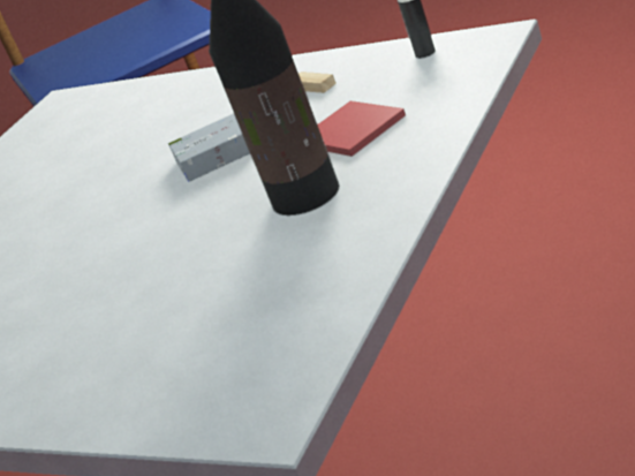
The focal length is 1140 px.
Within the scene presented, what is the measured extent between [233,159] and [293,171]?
204 mm

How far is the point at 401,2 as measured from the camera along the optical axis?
54.40 inches

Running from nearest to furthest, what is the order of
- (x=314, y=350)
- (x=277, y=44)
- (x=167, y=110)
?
(x=314, y=350)
(x=277, y=44)
(x=167, y=110)

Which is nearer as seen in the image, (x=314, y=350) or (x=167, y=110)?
(x=314, y=350)

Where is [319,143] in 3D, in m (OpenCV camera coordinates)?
(0.002, -0.097, 1.164)

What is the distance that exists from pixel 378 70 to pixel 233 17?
379 millimetres

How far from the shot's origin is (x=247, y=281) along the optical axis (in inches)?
43.33

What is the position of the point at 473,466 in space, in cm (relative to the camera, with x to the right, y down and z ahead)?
(23.4, 34.3, 172.4)

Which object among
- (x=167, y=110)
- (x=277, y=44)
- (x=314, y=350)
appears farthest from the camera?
(x=167, y=110)

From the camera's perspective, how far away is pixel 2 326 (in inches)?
46.72

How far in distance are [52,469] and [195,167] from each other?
454 millimetres

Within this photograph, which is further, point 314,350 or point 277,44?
point 277,44

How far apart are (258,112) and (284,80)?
0.132 feet

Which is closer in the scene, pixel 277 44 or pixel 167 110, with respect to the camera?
pixel 277 44

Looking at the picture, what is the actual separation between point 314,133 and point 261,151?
0.06m

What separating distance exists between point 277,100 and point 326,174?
4.06 inches

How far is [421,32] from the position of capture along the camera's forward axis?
139.8 centimetres

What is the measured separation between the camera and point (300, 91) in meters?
1.13

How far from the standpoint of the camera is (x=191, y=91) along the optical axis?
1.58 m

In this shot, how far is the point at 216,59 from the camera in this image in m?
1.11

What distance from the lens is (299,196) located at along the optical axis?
116.8cm

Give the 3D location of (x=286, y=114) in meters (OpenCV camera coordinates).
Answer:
(-0.031, -0.122, 1.126)

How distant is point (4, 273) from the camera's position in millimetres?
1292
